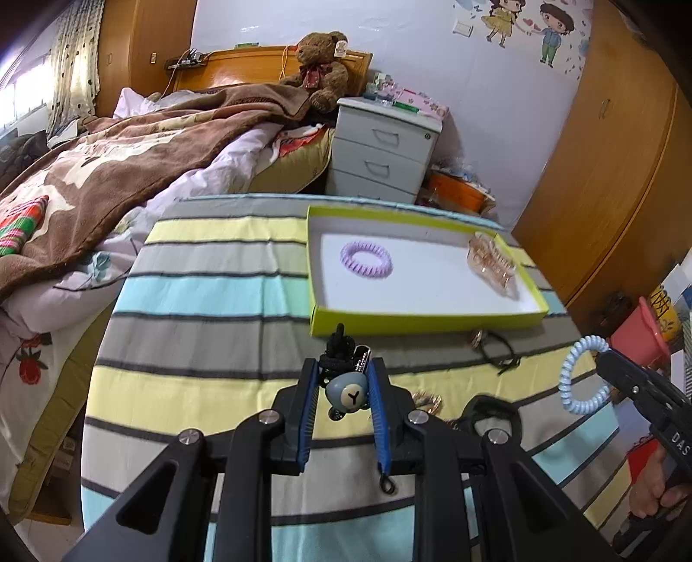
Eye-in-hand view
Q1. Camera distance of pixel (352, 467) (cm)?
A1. 15.0 cm from the camera.

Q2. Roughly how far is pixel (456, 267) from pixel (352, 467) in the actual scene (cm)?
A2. Looks like 26.0 cm.

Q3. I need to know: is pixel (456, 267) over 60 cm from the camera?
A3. no

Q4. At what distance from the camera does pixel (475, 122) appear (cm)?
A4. 101.8 cm from the camera.

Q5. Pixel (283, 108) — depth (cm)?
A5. 82.9 cm or so.

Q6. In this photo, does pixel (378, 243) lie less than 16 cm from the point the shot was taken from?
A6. no

